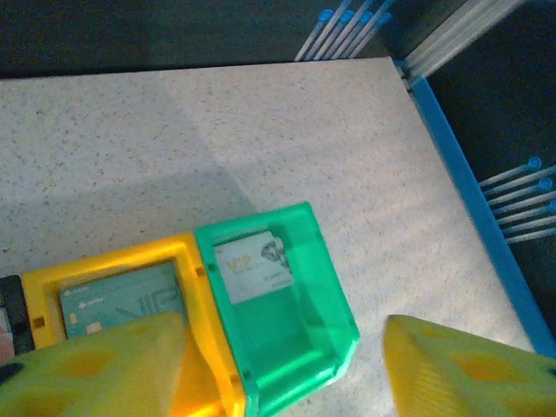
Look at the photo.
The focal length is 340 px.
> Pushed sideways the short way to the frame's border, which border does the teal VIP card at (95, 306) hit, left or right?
Left
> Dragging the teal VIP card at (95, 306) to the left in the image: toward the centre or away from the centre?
Away from the centre
